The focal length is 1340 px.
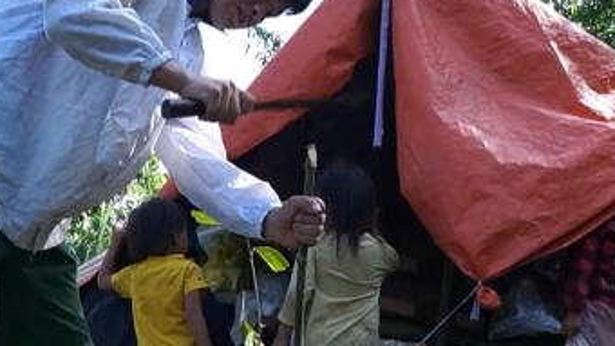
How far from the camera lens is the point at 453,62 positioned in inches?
161

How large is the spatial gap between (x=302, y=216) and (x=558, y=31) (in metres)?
2.06

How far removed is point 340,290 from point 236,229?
1.63 metres

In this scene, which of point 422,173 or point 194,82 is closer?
point 194,82

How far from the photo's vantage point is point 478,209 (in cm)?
383

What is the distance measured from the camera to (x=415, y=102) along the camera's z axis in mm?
4043

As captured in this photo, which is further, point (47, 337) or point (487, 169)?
point (487, 169)

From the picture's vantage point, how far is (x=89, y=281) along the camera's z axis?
4718 millimetres

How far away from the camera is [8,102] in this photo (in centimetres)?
205

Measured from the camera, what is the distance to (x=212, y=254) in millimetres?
4409

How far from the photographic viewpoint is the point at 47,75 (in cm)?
209

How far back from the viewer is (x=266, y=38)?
1214cm

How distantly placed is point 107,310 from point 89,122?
256 cm

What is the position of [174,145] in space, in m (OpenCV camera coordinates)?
(-0.25, -0.05, 2.54)

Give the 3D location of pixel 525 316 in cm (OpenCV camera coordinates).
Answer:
(70, 46, 429)

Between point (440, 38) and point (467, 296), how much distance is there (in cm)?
80

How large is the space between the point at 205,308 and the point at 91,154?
2.33 meters

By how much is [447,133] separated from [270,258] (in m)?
1.92

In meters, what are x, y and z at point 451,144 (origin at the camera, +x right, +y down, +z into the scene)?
(0.42, -0.08, 3.91)

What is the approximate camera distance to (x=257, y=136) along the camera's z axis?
4.30 meters
